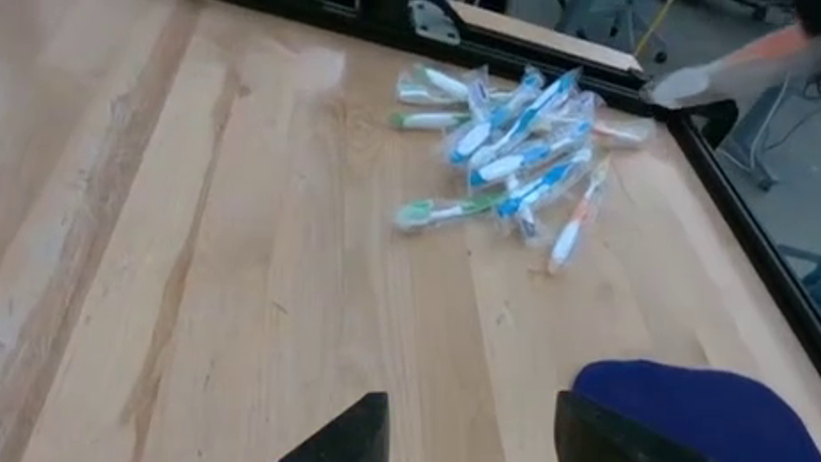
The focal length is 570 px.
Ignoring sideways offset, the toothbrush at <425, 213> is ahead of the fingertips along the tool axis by 0.338 m.
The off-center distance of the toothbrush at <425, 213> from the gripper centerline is 0.003 m left.
